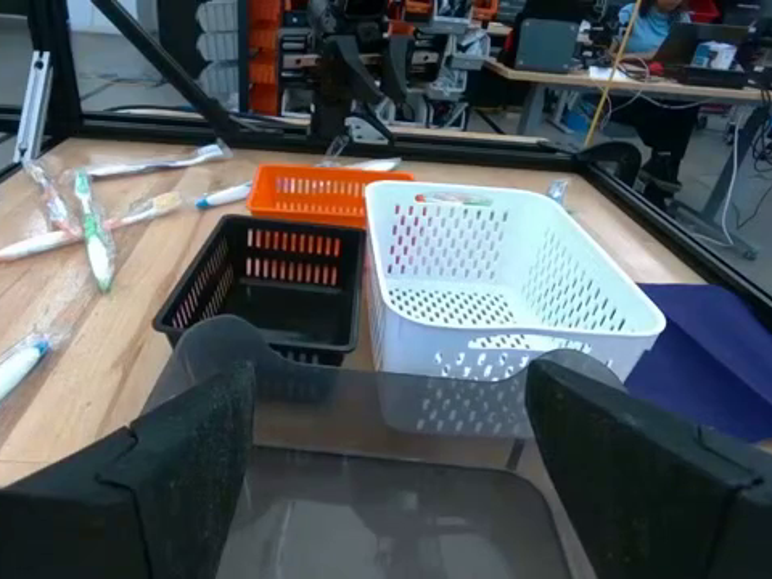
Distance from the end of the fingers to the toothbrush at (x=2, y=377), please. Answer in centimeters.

Around 28.1 cm

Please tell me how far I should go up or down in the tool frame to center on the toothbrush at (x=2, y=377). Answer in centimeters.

Down: 9.6 cm

